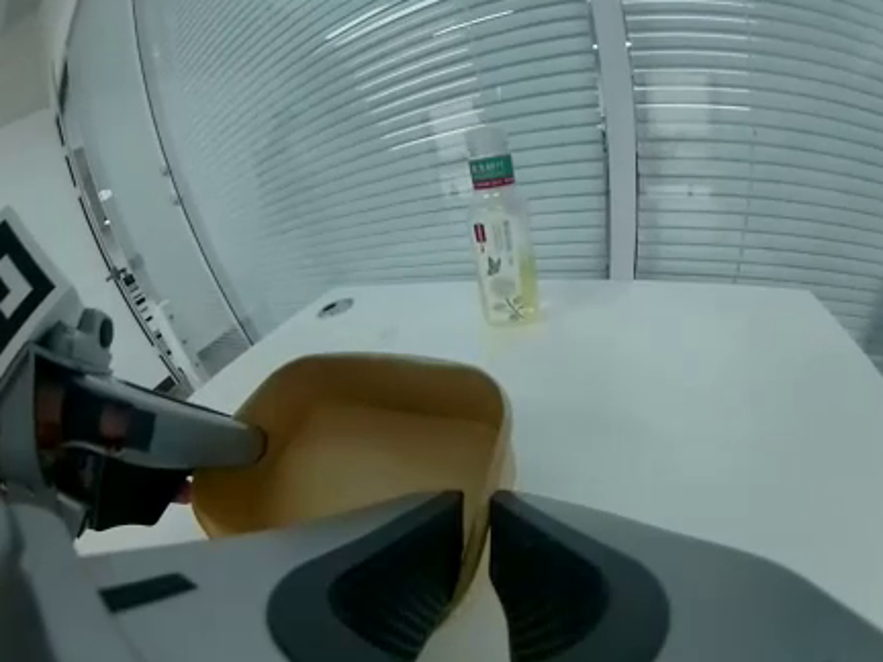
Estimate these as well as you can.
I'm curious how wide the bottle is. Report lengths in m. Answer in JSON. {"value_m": 0.051}
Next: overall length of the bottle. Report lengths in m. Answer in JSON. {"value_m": 0.186}
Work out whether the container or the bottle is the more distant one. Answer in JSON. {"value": "bottle"}
